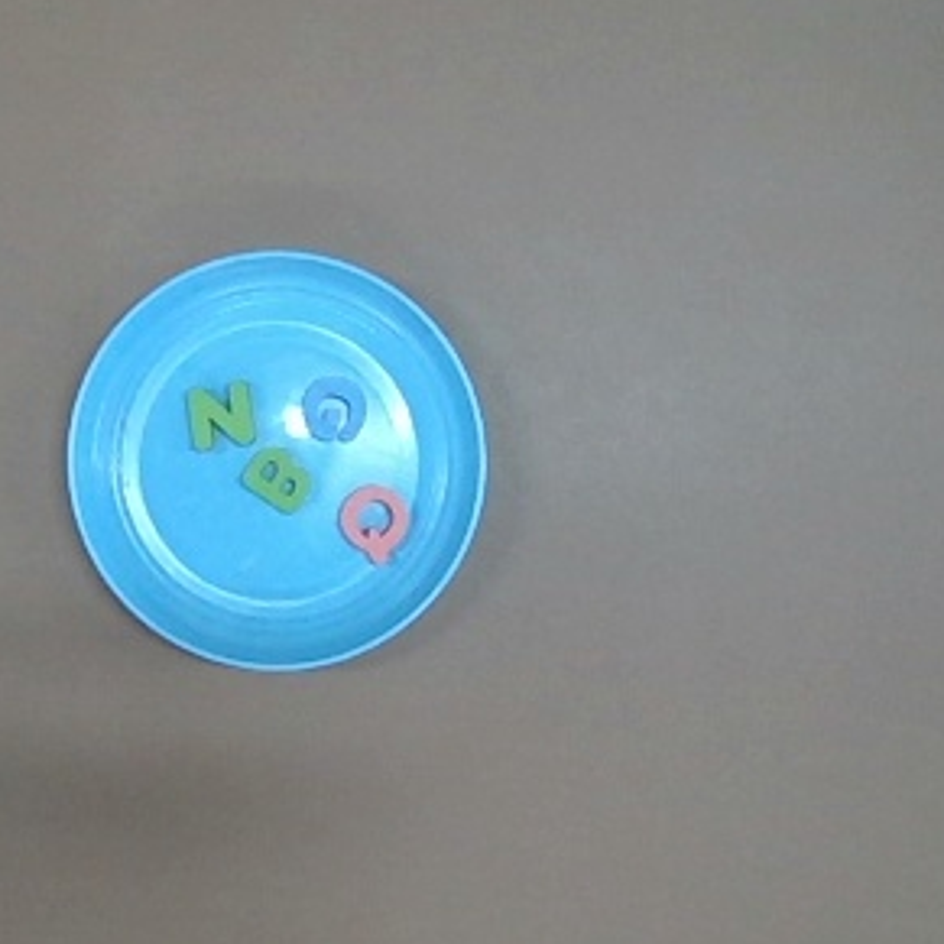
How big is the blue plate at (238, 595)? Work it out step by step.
True span ≈ 20.1 cm
Opposite edges: (66, 460), (488, 460)
Span in the image = 488 - 66 = 422 px
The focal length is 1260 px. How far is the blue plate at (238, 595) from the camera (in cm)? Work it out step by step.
Distance from the camera = focal length · true span / span in the image = 1260 · 20.1 / 422 = 60.0 cm
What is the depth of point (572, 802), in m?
0.627
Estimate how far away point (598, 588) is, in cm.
62.2
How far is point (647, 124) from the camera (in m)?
0.611
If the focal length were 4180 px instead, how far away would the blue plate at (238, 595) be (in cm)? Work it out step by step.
Distance from the camera = focal length · true span / span in the image = 4180 · 20.1 / 422 = 199.1 cm
